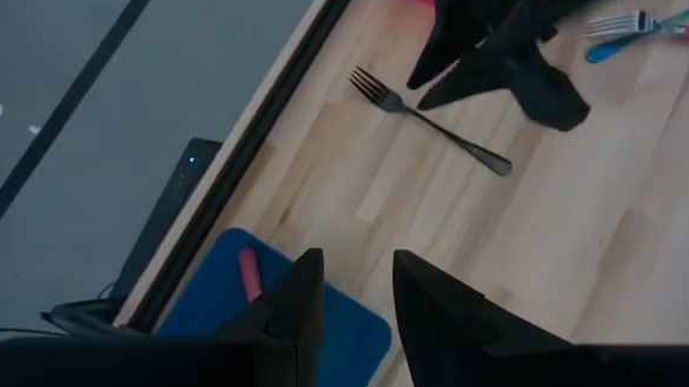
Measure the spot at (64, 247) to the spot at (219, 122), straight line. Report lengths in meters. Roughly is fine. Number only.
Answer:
0.7
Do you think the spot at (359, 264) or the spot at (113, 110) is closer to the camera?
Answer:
spot at (359, 264)
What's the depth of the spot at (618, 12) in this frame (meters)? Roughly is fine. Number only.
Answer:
0.5
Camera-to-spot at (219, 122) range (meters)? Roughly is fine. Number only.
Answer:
1.3
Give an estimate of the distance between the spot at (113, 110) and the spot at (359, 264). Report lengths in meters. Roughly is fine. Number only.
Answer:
1.3
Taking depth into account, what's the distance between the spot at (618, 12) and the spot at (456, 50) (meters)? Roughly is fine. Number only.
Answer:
0.3
